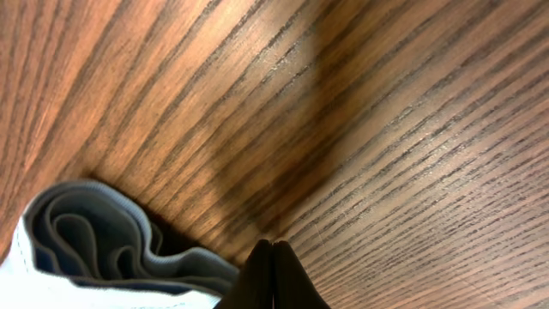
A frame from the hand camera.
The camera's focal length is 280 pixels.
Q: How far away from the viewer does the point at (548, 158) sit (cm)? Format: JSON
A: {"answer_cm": 7.4}
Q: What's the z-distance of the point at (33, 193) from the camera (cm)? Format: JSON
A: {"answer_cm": 11.5}
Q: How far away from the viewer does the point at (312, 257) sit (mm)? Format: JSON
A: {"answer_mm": 105}
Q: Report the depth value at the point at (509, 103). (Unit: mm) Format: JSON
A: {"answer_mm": 69}
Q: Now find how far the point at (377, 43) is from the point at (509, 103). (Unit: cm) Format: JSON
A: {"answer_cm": 3.6}
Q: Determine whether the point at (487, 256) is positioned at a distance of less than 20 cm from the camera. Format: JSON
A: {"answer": true}
